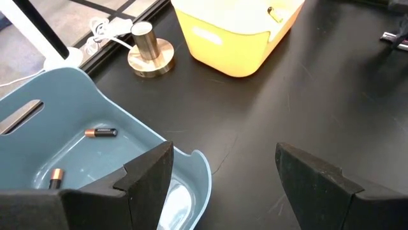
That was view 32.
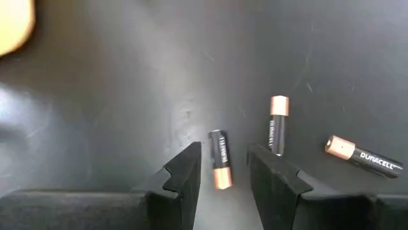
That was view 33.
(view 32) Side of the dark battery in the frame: left.
